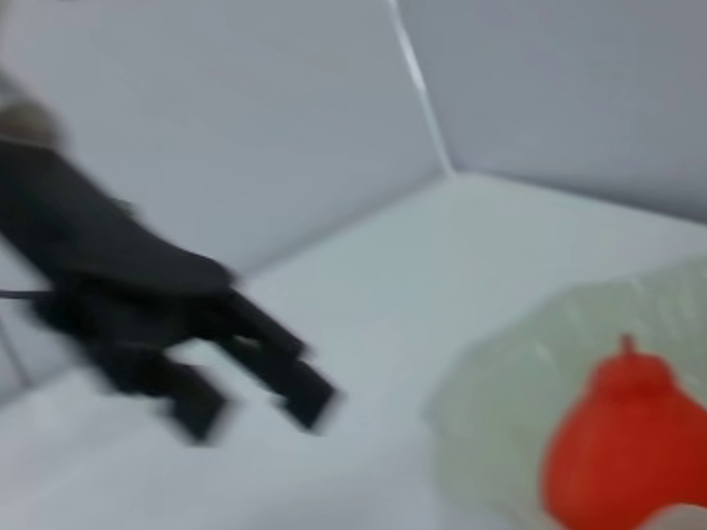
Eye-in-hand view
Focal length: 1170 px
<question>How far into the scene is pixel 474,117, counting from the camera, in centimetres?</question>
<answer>Maybe 95 centimetres.</answer>
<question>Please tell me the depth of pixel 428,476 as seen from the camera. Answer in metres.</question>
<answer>The camera is 0.61 metres from pixel 428,476.</answer>
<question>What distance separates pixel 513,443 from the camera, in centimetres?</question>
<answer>Maybe 56 centimetres.</answer>
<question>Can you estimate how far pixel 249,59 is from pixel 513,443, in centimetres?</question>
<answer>I'd say 46 centimetres.</answer>
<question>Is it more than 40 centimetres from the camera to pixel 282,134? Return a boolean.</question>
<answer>true</answer>
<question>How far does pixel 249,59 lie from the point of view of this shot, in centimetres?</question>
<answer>The depth is 92 centimetres.</answer>
